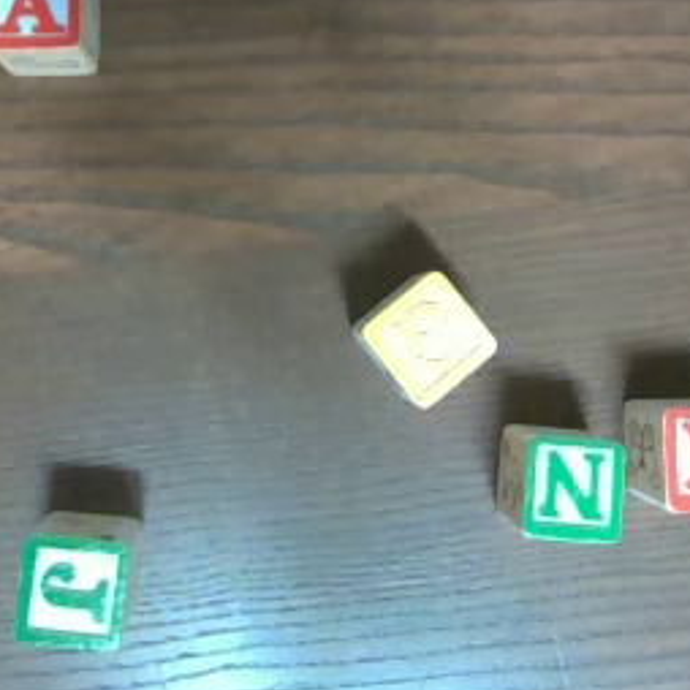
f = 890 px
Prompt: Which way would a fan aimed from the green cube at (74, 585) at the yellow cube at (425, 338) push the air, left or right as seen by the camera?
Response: Right

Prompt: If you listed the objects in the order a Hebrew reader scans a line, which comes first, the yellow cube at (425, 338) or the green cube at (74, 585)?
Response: The yellow cube

